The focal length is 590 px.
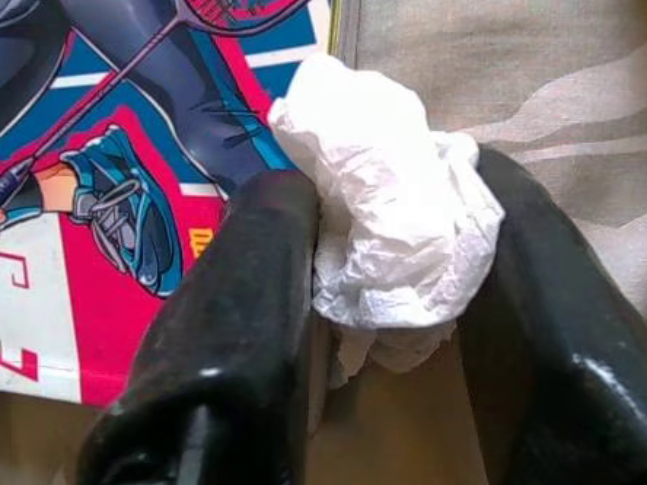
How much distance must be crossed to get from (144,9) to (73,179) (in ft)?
0.136

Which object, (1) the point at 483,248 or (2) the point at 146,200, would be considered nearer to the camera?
(1) the point at 483,248

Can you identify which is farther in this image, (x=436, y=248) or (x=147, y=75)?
(x=147, y=75)

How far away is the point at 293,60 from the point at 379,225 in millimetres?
56

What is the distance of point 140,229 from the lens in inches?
5.05

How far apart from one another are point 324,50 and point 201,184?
0.037m

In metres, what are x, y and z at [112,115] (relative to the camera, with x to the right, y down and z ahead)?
(-0.047, -0.028, 0.134)

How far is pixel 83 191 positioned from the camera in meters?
0.136

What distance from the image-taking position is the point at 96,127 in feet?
0.447

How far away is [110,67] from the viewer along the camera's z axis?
0.136m

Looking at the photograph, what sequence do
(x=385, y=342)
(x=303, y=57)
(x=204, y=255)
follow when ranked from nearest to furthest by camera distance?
(x=204, y=255), (x=385, y=342), (x=303, y=57)

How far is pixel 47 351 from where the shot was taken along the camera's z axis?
0.442ft

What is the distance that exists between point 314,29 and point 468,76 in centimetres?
3.2

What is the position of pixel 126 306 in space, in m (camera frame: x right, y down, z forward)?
(-0.042, 0.014, 0.128)

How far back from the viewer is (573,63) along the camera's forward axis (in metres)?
0.108

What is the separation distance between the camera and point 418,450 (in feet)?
0.375

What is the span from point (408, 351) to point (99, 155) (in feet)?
0.271

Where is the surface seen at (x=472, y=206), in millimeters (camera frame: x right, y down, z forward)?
(21, -5, 80)

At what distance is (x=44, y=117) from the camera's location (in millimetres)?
143

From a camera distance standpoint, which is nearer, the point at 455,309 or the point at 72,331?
the point at 455,309

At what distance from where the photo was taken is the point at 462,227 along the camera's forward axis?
7.4 cm

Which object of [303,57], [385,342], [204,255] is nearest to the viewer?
[204,255]
